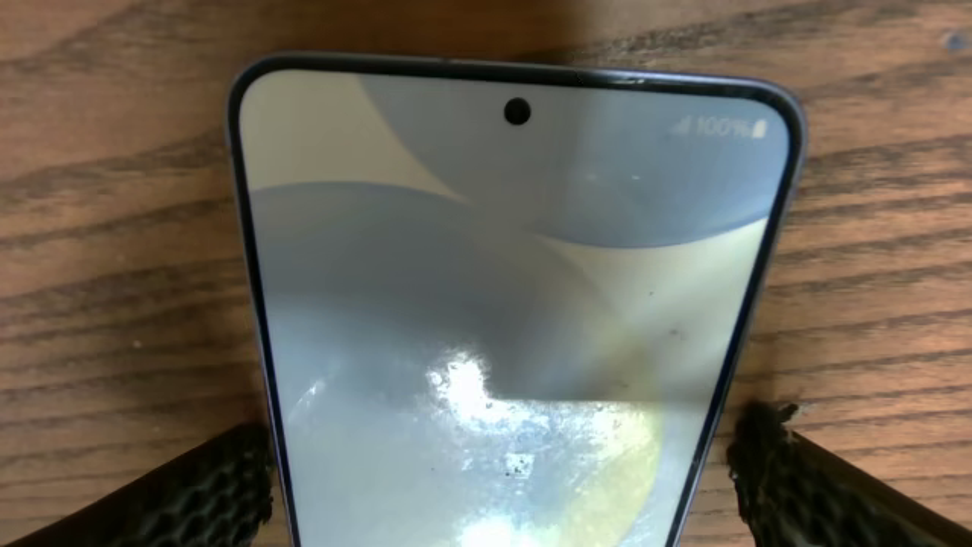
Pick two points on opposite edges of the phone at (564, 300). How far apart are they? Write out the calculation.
Physical size ≈ 8.3 cm
Endpoints: (254, 300), (755, 300)
Size in pixels = 755 - 254 = 501 px
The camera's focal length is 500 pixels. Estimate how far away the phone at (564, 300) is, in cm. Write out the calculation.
Distance from the camera = focal length × physical size / size in pixels = 500 × 8.3 / 501 = 8.3 cm
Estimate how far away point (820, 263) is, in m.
0.08
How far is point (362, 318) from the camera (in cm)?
8.3
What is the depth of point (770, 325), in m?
0.08
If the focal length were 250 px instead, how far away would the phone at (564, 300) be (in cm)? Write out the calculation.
Distance from the camera = focal length × physical size / size in pixels = 250 × 8.3 / 501 = 4.1 cm
